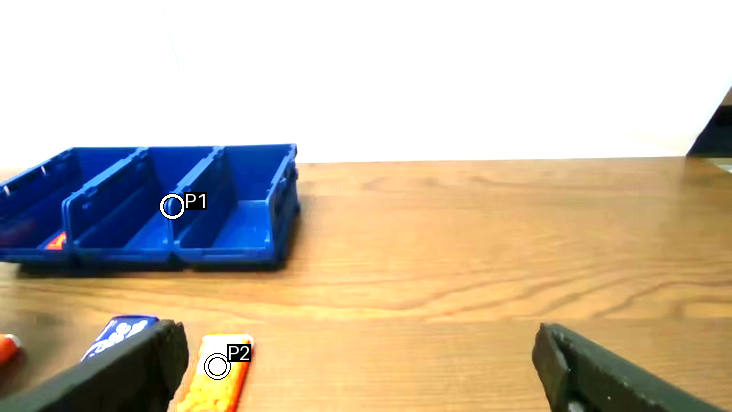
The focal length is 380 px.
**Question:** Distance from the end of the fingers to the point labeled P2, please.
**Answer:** approximately 21.0cm

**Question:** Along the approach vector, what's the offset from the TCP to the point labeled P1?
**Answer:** approximately 23.3cm

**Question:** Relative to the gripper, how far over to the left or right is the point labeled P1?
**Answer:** left: 18.5cm

